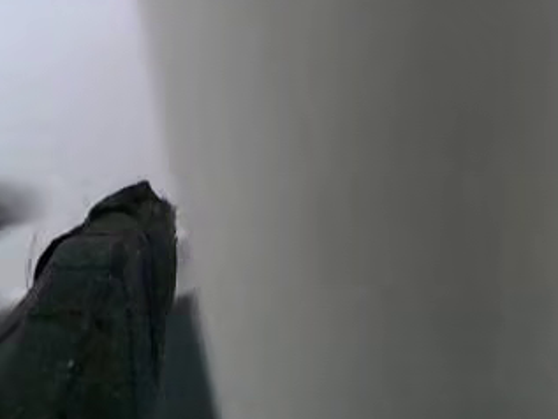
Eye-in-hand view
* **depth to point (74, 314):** 3 in
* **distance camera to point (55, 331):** 3 in
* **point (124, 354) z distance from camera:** 3 in
